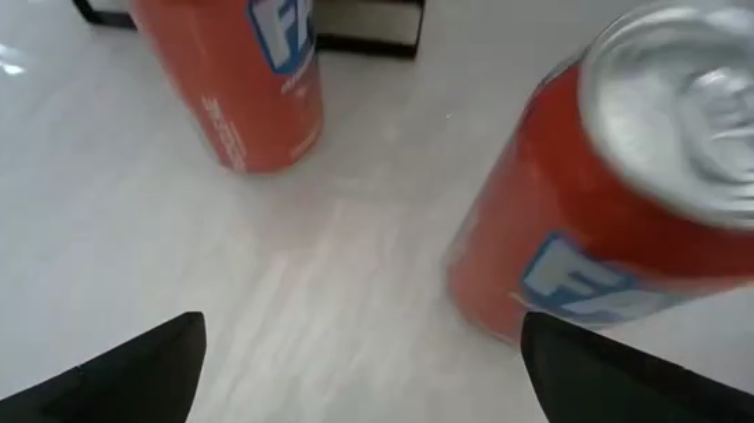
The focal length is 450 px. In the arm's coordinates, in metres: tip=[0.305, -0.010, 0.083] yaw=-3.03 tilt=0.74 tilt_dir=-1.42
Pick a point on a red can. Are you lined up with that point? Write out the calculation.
Red can: pixel (607, 234)
Spot straight below the gripper: (350, 375)
Error right in the picture ≈ 0.051 m
Error up in the picture ≈ 0.014 m
Picture right, in the arm's axes = (cos(yaw), sin(yaw)) = (cos(-3.03), sin(-3.03)) = (-0.994, -0.111)
Picture up, in the arm's axes = (-sin(yaw), cos(yaw)) = (0.111, -0.994)
Move = error right × picture right + error up × picture up = 0.051 × (-0.994, -0.111) + 0.014 × (0.111, -0.994) = (-0.049, -0.020) m
Target = tip + move = (0.305, -0.010) + (-0.049, -0.020) = (0.256, -0.030) m
Length of the move = √((-0.049)² + (-0.020)²) = 0.053 m
Lined up (within 0.02 m)? 0.053 ≥ 0.02, so no
